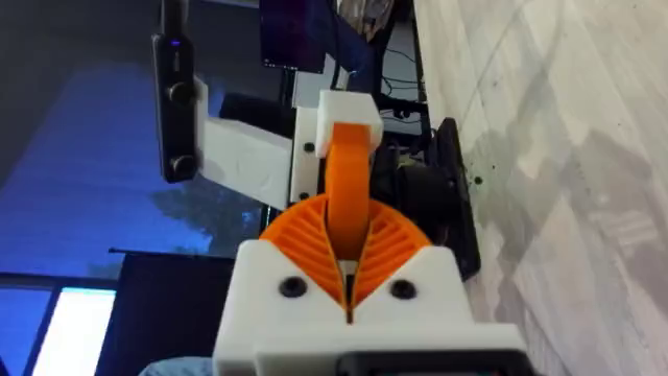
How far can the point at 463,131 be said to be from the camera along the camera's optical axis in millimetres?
453

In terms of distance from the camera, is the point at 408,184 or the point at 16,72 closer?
the point at 408,184

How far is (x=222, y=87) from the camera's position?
2.669 meters

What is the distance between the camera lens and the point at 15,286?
2.058m

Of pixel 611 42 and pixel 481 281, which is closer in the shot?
pixel 611 42

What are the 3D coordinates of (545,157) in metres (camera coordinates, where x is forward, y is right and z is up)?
(0.303, 0.164, 0.020)

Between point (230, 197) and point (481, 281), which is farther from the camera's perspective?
point (230, 197)

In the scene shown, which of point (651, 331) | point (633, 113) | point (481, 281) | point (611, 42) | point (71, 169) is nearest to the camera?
point (651, 331)

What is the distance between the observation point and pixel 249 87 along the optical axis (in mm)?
2701

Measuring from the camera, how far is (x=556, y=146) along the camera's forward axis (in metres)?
0.291

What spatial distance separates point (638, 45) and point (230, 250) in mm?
2316

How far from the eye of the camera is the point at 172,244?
228.8 cm

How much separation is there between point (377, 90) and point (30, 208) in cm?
236.3

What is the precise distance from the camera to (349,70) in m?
1.104

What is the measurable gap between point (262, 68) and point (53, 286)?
1.866 meters

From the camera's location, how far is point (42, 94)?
2.507 m

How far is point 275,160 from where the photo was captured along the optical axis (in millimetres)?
298

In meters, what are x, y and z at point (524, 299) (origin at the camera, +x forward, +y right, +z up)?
(0.309, 0.150, -0.095)

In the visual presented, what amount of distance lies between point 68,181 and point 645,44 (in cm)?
278.7

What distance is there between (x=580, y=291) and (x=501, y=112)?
18.8 cm

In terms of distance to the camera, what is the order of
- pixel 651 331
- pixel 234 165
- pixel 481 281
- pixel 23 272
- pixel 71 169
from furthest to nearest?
pixel 71 169, pixel 23 272, pixel 481 281, pixel 234 165, pixel 651 331

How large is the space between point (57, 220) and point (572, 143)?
267.6 centimetres

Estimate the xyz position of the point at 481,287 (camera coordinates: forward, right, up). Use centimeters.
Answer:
(37.5, 14.0, -10.3)
